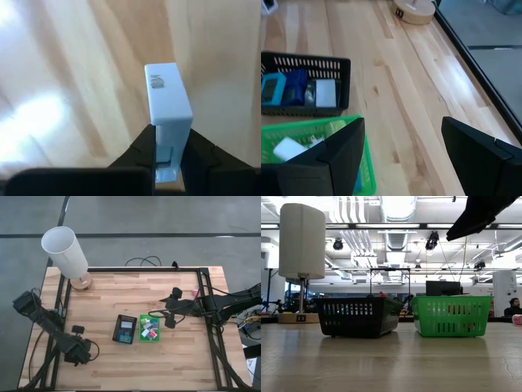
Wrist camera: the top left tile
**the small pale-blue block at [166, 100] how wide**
Approximately 15 millimetres.

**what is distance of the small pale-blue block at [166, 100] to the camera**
Approximately 71 millimetres.

